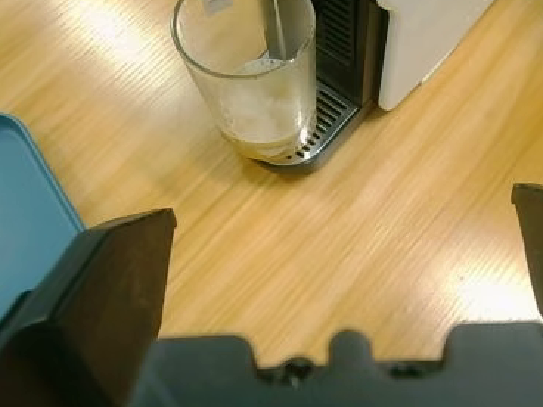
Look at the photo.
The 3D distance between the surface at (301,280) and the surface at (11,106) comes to 0.261 m.
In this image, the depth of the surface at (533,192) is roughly 0.101 m.
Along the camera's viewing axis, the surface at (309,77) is 0.251 m out.
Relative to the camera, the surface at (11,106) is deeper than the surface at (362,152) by 0.052 m.
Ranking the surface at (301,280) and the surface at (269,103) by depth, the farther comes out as the surface at (301,280).
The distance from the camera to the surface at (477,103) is 0.325 m.
